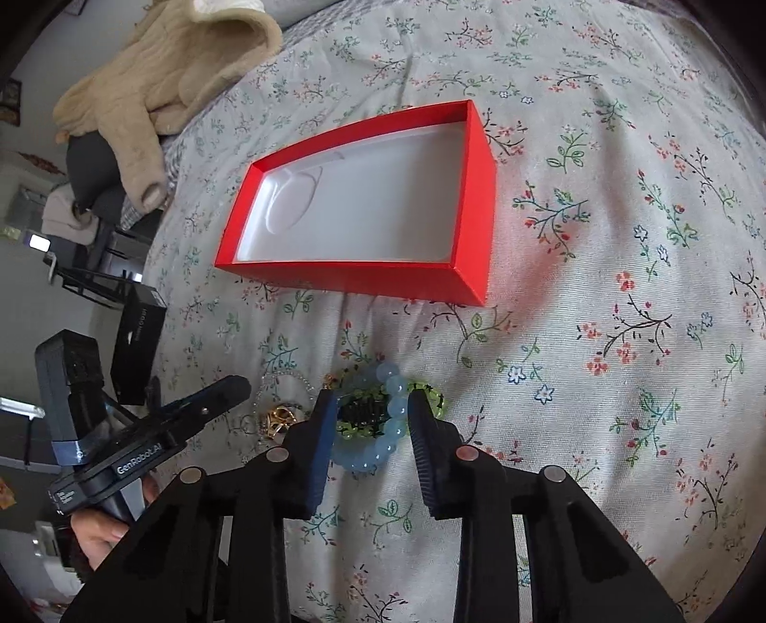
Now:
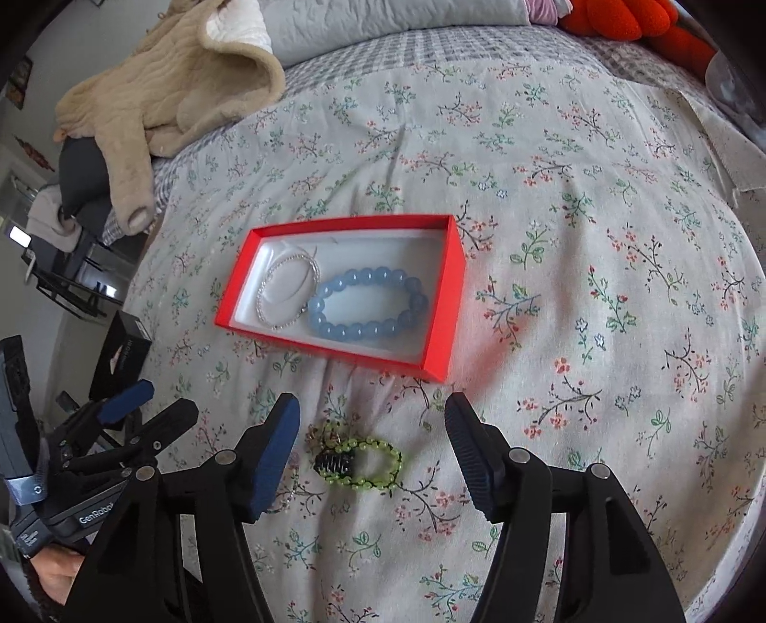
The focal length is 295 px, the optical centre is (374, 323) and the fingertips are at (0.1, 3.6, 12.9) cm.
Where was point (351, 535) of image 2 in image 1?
[377, 505]
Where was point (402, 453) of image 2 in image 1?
[442, 396]
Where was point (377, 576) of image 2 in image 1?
[407, 556]
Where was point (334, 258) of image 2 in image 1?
[342, 174]
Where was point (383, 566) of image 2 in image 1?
[414, 544]
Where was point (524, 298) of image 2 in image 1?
[570, 204]
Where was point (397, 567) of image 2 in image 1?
[430, 545]
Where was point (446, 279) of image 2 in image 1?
[474, 167]
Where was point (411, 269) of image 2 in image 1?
[430, 168]
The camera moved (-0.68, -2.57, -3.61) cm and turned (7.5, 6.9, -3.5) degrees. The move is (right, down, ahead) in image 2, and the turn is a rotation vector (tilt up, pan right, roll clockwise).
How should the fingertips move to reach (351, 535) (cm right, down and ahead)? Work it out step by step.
In image 1: (377, 505)
Lens distortion: too large to triangulate
Estimated depth ≈ 16.4 cm
Right of the camera ≈ -1.6 cm
Down from the camera ≈ 14.6 cm
From the fingertips = (right, down, depth) - fingertips = (-1.6, 14.6, 16.4) - (0.1, 3.6, 12.9) = (-1.7, 11.0, 3.5) cm
Is that point where the fingertips would close? no
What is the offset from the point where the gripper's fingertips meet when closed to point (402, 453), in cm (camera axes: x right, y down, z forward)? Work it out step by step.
In image 1: (442, 396)
Lens distortion: too large to triangulate
Estimated depth ≈ 17.9 cm
Right of the camera ≈ 1.8 cm
Down from the camera ≈ 8.5 cm
From the fingertips = (right, down, depth) - fingertips = (1.8, 8.5, 17.9) - (0.1, 3.6, 12.9) = (1.7, 4.9, 5.0) cm
Is that point where the fingertips would close? no
